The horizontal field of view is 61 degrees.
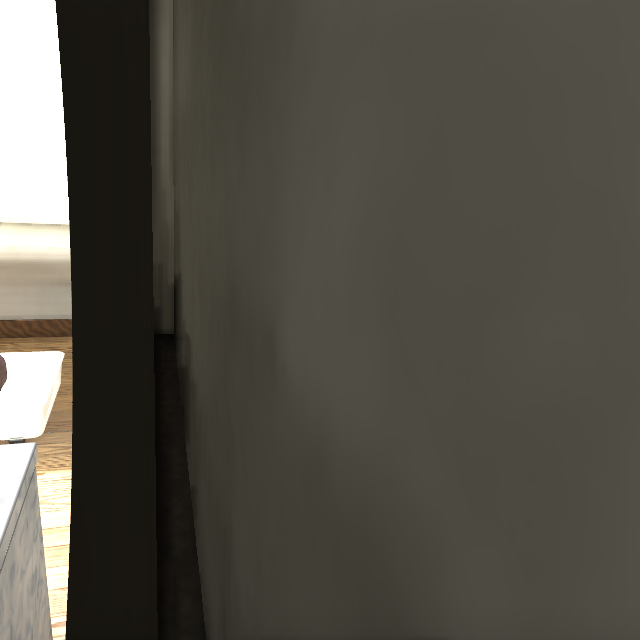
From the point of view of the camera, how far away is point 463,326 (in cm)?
17.8

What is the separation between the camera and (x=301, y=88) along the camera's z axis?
365 millimetres

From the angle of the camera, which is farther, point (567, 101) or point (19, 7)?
point (19, 7)

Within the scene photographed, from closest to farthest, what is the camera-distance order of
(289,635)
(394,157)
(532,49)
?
(532,49) < (394,157) < (289,635)

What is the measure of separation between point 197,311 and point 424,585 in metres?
1.120

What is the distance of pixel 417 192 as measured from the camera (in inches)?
8.16

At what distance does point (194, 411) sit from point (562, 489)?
4.446ft

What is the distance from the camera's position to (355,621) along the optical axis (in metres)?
0.279

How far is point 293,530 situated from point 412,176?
0.293 metres

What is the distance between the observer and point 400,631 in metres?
0.228

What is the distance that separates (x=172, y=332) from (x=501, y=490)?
9.213 feet

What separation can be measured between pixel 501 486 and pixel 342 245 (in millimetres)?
164

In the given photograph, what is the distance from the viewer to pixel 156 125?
8.183 feet

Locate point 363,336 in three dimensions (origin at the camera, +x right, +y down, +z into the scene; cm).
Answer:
(2.1, 0.8, 26.3)

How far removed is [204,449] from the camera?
1.140 meters

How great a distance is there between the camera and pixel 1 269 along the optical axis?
8.238ft

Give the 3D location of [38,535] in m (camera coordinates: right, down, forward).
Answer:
(-0.377, 0.289, 0.723)

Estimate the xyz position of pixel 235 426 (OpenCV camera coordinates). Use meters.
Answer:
(-0.108, 0.136, 0.691)

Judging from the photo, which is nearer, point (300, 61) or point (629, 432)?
point (629, 432)

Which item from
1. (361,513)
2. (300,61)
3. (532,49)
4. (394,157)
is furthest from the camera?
(300,61)

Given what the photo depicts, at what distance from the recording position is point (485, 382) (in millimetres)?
166

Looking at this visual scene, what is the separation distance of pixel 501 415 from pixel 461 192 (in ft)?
0.239

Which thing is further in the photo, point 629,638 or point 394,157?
point 394,157
